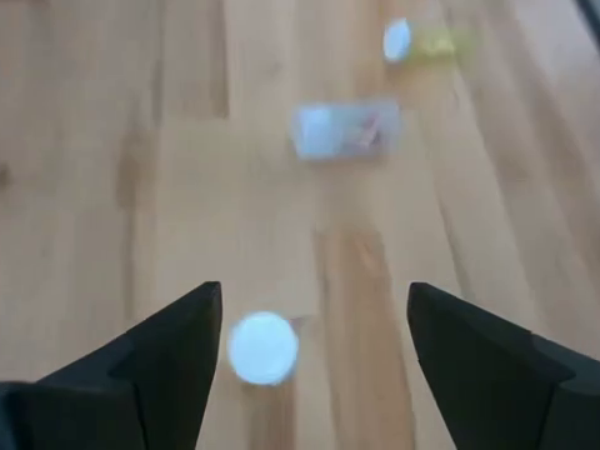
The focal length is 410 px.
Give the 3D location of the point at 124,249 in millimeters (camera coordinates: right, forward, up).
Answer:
(-94, 211, -13)

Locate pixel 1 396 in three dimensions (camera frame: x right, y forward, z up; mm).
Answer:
(-26, 34, -15)

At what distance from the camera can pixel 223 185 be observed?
9.37 inches

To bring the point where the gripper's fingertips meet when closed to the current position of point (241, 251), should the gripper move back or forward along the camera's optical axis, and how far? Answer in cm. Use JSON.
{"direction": "forward", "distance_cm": 11.5}

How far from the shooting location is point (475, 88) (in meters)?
0.312

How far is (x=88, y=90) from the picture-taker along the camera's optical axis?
24.5 centimetres

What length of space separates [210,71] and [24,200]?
0.139 m

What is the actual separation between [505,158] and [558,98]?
0.086 m

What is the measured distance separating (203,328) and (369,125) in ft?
0.660

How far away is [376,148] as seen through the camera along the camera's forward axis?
267 mm

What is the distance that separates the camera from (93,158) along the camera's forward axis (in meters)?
0.228

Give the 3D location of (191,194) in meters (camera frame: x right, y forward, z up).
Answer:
(-0.063, 0.232, 0.018)

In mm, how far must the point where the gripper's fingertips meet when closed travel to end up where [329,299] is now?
117

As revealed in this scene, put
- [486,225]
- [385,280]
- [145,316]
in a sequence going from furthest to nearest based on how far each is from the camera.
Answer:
1. [486,225]
2. [385,280]
3. [145,316]

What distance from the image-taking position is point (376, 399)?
0.685 ft

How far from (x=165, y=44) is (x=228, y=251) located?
15.4 centimetres

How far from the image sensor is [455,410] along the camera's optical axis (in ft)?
0.278

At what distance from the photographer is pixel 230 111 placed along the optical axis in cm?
26.0

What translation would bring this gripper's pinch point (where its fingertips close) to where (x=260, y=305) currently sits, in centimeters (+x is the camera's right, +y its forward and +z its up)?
(-2.6, 10.5, -2.3)

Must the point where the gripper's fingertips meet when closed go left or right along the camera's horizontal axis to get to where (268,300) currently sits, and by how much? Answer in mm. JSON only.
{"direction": "left", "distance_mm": 22}

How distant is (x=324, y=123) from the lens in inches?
9.39

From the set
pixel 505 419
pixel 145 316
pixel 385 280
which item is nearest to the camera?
pixel 505 419

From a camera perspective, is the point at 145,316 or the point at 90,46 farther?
the point at 90,46

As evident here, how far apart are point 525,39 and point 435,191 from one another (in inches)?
7.29

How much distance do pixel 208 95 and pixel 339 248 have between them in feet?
0.426

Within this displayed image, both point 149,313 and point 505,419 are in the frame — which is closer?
point 505,419

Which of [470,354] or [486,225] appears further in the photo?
[486,225]
